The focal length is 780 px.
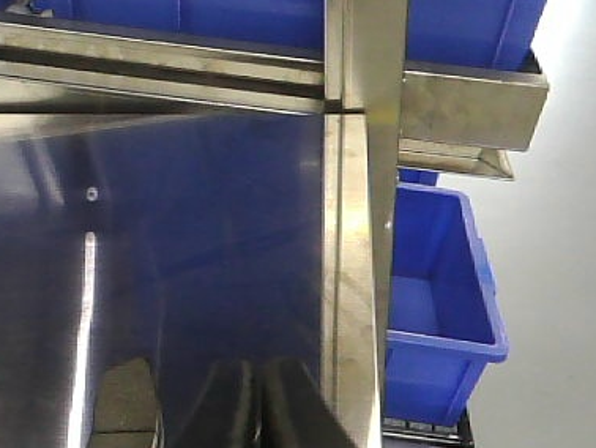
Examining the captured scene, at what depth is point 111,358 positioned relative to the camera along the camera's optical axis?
1.420ft

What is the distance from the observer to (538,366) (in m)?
1.51

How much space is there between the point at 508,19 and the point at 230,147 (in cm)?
28.0

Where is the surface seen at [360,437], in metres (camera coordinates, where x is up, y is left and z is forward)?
(-0.107, -0.031, 0.391)

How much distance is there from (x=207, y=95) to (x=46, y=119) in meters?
0.14

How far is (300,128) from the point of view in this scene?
63.2cm

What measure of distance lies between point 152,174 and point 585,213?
1.54m

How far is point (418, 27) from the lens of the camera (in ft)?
2.32

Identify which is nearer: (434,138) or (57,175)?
(57,175)

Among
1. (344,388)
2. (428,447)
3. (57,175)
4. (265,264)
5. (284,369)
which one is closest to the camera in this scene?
(284,369)

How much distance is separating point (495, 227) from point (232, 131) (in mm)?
1337

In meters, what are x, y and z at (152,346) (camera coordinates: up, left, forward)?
(-0.070, 0.083, 0.441)

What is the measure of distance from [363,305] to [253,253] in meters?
0.09

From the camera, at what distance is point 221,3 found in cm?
70.2

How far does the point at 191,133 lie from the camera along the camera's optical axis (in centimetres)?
63.0

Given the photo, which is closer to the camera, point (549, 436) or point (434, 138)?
point (434, 138)

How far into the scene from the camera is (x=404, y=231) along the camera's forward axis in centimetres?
138.4

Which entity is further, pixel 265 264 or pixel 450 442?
pixel 450 442

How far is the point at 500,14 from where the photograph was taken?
2.288ft

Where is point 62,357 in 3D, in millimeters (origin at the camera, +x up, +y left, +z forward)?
(-75, 133, 434)

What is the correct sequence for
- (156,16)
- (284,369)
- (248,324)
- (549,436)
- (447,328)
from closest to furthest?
1. (284,369)
2. (248,324)
3. (156,16)
4. (447,328)
5. (549,436)

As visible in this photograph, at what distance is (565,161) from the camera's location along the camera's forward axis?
2084mm

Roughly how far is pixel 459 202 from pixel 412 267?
0.17 metres
